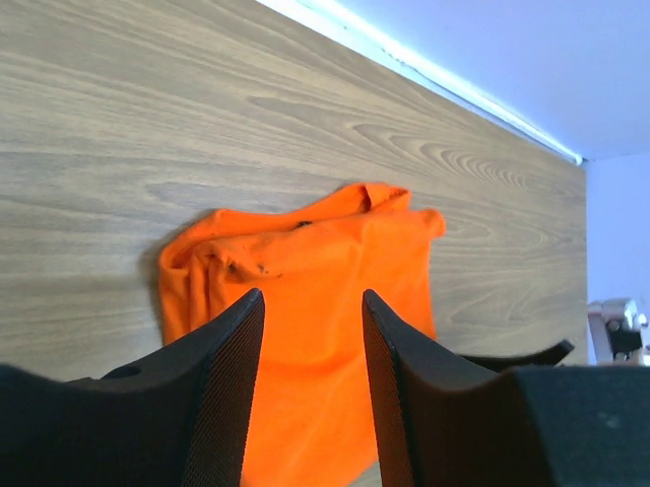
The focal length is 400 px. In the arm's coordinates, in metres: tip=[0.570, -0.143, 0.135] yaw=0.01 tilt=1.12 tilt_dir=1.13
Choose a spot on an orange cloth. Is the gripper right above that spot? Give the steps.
Orange cloth: pixel (312, 258)
Going straight down, the gripper lands at: (194, 292)
Error right in the image ~ 0.082 m
Error up in the image ~ 0.021 m
Image right, in the arm's axes = (cos(yaw), sin(yaw)) = (cos(0.01), sin(0.01)) = (1.000, 0.010)
Image up, in the arm's axes = (-sin(yaw), cos(yaw)) = (-0.010, 1.000)
Move = error right * image right + error up * image up = 0.082 * (1.000, 0.010) + 0.021 * (-0.010, 1.000) = (0.082, 0.022) m
Target = tip + move = (0.570, -0.143) + (0.082, 0.022) = (0.652, -0.121) m
Distance to move = sqrt(0.082**2 + 0.022**2) = 0.085 m
Lined up (within 0.02 m)? 0.085 >= 0.02, so no
